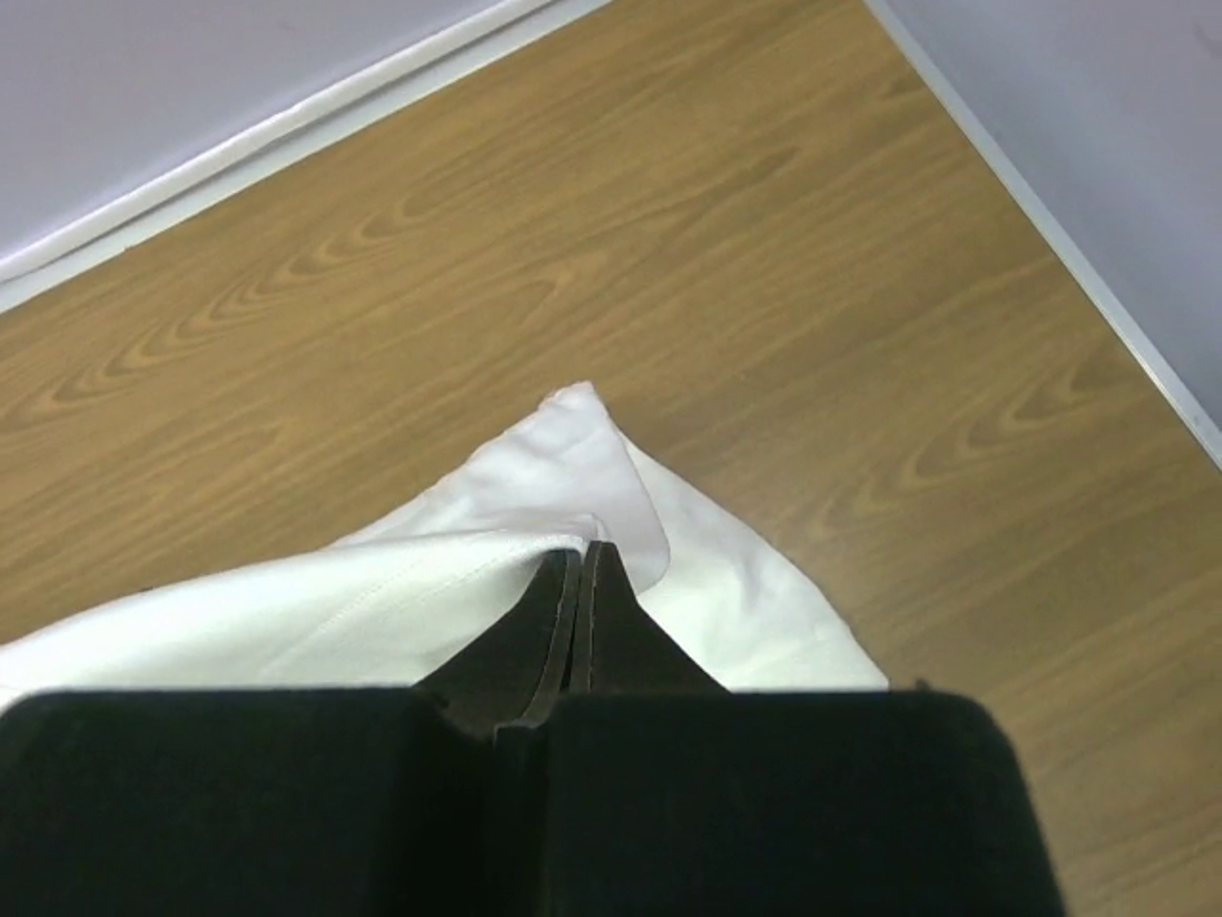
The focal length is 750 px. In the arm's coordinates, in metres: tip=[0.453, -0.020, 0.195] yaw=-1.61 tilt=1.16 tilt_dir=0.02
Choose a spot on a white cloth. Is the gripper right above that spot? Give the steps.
White cloth: pixel (711, 591)
Going straight down, the gripper lands at: (661, 623)
Error right in the image ≈ 0.022 m
Error up in the image ≈ 0.012 m
Image right, in the arm's axes = (cos(yaw), sin(yaw)) = (cos(-1.61), sin(-1.61)) = (-0.039, -0.999)
Image up, in the arm's axes = (-sin(yaw), cos(yaw)) = (0.999, -0.039)
Move = error right × image right + error up × image up = 0.022 × (-0.039, -0.999) + 0.012 × (0.999, -0.039) = (0.011, -0.022) m
Goal = tip + move = (0.453, -0.020) + (0.011, -0.022) = (0.464, -0.042) m
Distance to move = √(0.011² + (-0.022)²) = 0.025 m
Lined up (within 0.02 m)? 0.025 ≥ 0.02, so no
